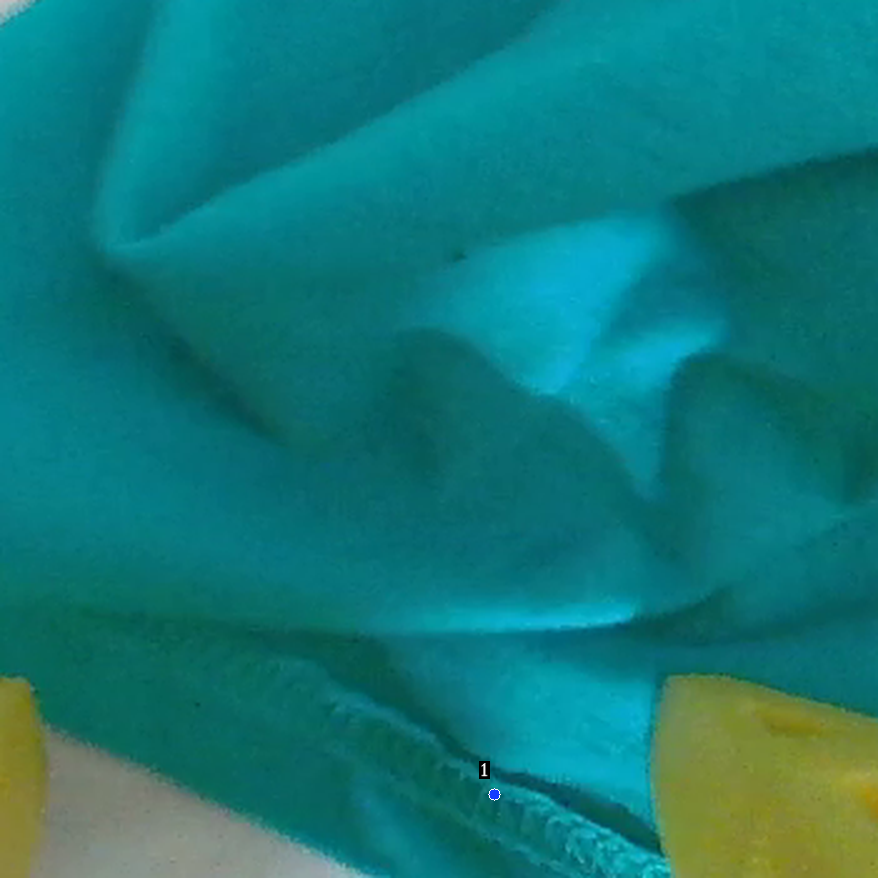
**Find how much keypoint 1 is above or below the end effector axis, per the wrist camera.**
18 millimeters down

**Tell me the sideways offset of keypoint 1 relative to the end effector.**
16 millimeters to the right

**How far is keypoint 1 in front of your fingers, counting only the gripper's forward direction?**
~8 millimeters

